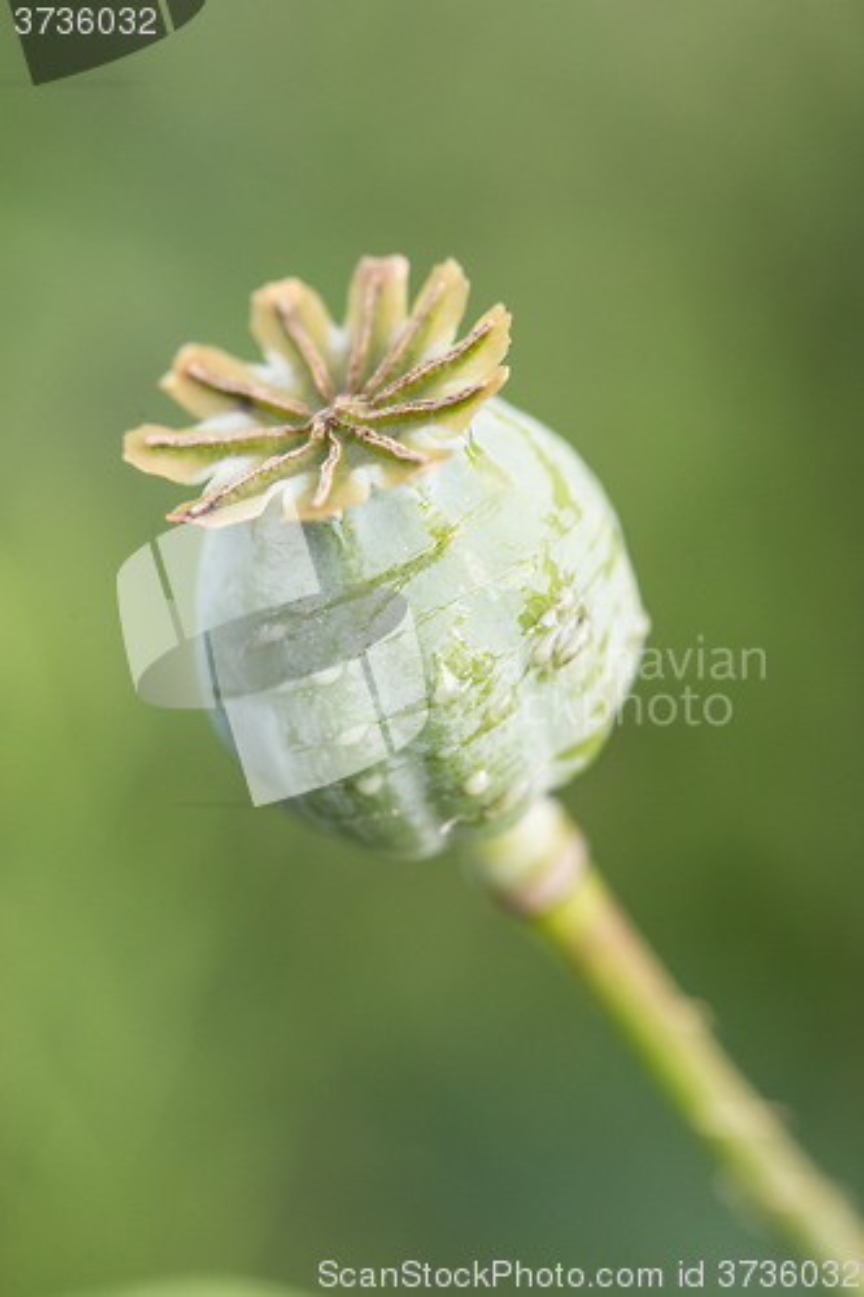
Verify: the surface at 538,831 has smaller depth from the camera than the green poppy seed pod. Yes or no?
no

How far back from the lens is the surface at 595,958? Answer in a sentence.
The camera's distance to the surface at 595,958 comes out to 0.142 m.

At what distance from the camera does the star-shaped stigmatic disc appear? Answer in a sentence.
Along the camera's viewing axis, the star-shaped stigmatic disc is 0.123 m out.

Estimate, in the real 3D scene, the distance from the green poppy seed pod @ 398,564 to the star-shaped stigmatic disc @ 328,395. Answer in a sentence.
The estimated distance from the star-shaped stigmatic disc @ 328,395 to the green poppy seed pod @ 398,564 is 0.016 m.

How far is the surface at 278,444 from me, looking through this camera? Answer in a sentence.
Along the camera's viewing axis, the surface at 278,444 is 0.120 m out.

